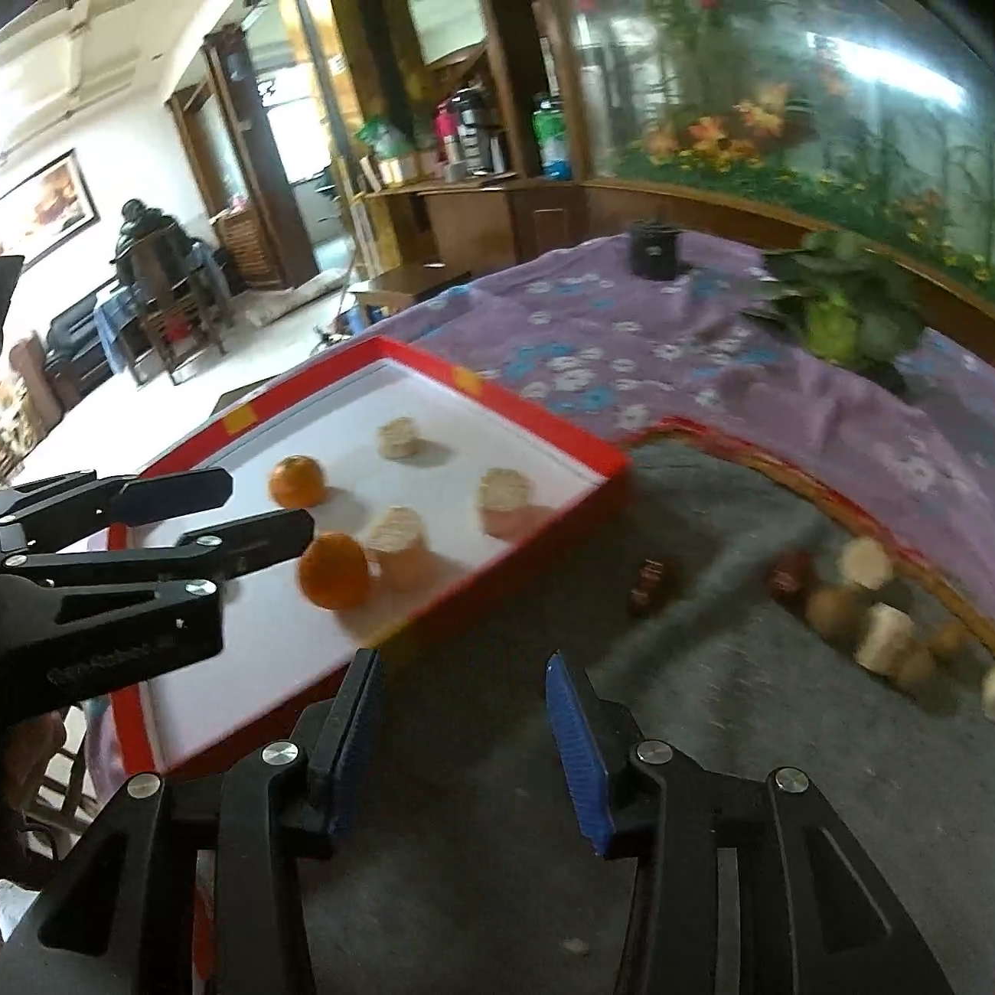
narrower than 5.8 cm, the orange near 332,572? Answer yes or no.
Yes.
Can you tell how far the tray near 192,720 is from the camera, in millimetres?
185 mm.
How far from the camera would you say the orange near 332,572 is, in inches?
7.4 in.
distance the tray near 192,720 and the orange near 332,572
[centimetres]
10.2 cm.
